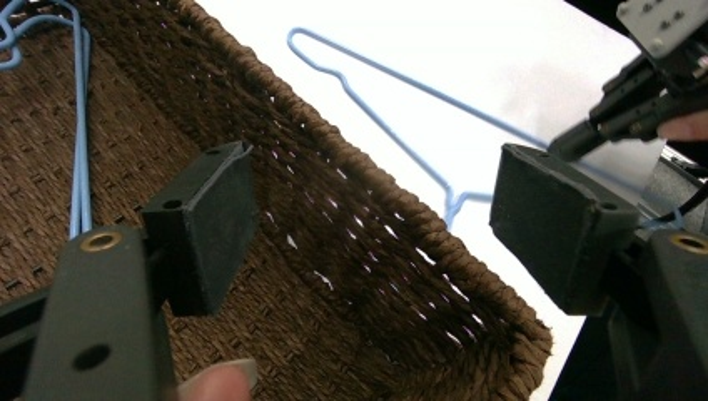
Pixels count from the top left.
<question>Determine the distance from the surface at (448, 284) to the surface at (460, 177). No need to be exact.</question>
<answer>18 cm</answer>
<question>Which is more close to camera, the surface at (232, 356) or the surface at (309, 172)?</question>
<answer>the surface at (309, 172)</answer>
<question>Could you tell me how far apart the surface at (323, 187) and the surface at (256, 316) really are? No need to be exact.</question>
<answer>10 cm</answer>
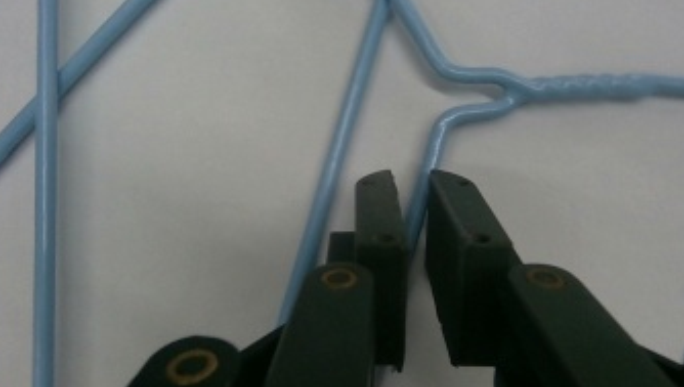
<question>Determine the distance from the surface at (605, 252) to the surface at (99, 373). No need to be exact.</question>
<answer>13 cm</answer>
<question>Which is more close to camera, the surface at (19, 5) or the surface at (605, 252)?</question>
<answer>the surface at (605, 252)</answer>
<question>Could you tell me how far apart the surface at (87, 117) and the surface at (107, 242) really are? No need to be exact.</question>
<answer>3 cm</answer>
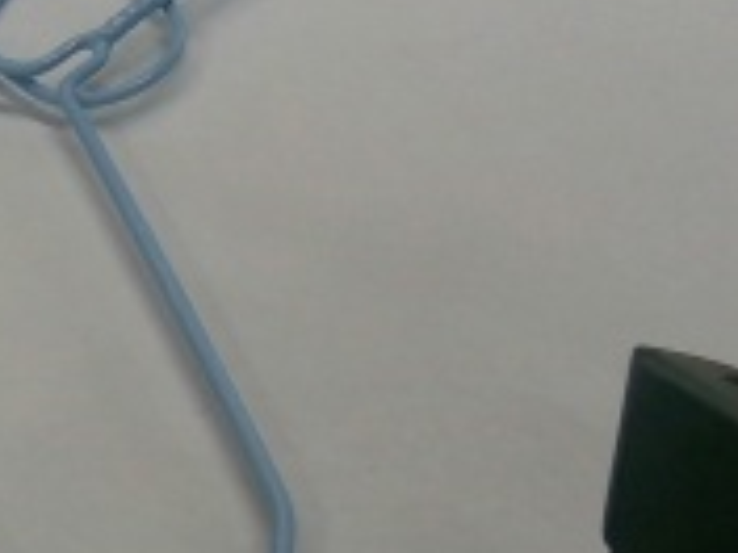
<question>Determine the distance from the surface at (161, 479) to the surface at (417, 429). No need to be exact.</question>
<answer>5 cm</answer>
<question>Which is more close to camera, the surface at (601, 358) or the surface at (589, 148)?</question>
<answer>the surface at (601, 358)</answer>
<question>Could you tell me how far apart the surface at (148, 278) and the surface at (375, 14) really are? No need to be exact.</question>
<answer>11 cm</answer>
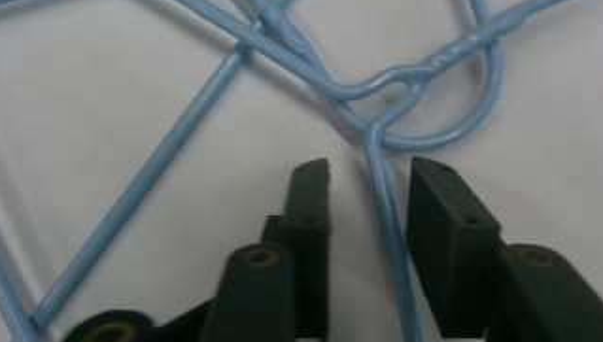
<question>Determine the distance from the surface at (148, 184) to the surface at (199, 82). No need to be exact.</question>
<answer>3 cm</answer>
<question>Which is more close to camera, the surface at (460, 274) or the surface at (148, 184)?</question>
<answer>the surface at (460, 274)</answer>
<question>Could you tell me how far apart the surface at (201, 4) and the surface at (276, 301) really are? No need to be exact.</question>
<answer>10 cm</answer>
